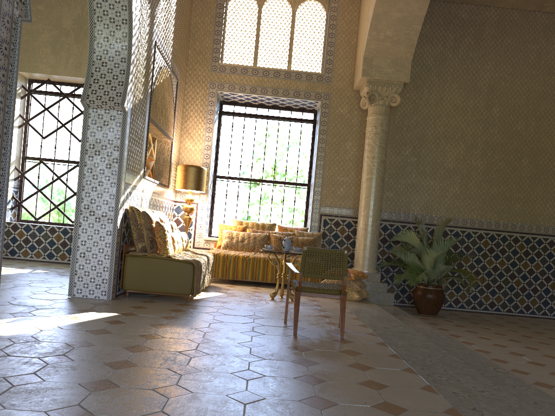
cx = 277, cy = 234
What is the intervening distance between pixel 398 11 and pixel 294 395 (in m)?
9.90

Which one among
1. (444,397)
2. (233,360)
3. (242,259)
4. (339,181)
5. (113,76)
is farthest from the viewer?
(339,181)

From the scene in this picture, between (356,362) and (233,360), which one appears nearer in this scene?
(233,360)

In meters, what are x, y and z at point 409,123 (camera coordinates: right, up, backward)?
(3.58, 3.01, -13.02)

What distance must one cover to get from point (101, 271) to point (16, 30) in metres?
4.30

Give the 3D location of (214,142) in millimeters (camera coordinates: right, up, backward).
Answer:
(-1743, 2580, -13361)

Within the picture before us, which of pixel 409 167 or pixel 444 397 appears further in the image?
pixel 409 167

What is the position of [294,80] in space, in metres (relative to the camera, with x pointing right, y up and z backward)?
(0.46, 4.14, -12.91)

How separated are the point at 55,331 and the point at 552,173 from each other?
12.9 m

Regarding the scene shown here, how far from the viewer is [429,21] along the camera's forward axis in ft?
42.7

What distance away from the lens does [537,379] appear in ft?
22.1

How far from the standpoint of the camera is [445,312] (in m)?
12.7

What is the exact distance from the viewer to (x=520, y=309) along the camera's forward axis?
1317 cm

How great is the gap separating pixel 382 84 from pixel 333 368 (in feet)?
29.1

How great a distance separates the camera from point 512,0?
12648 mm

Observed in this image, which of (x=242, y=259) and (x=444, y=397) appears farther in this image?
(x=242, y=259)

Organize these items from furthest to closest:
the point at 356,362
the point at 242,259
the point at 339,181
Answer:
the point at 339,181
the point at 242,259
the point at 356,362

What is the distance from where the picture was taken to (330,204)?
12980mm

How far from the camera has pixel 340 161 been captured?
13.0m

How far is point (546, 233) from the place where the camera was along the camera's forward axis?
13158mm

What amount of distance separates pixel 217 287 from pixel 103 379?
6.63 meters

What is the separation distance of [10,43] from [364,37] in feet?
30.9

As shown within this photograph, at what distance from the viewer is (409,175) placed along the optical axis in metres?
13.0
